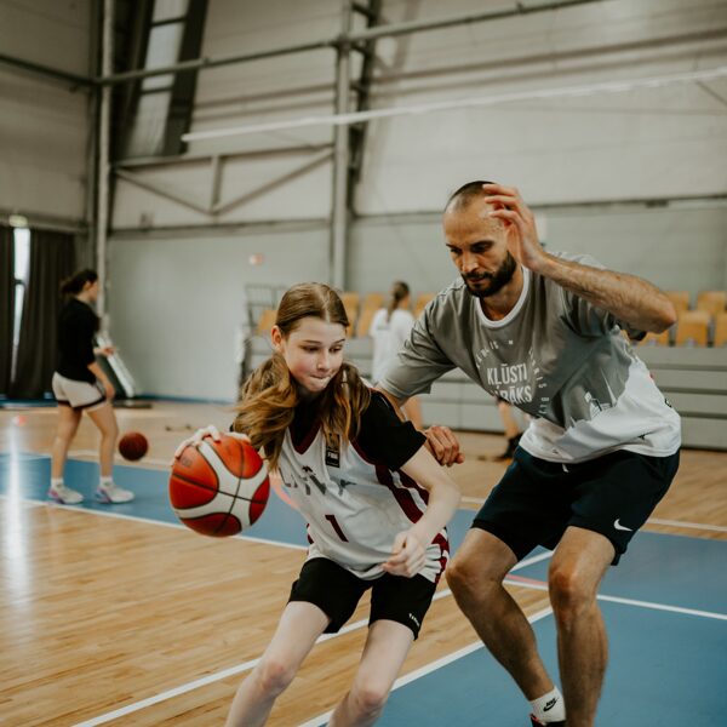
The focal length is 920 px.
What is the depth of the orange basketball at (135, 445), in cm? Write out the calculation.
Edges: (117, 446), (149, 446)
Physical size ~ 27.9 cm
Apparent size = 149 - 117 = 32 px
Distance from the camera = focal length * physical size / apparent size = 920 * 27.9 / 32 = 802.1 cm
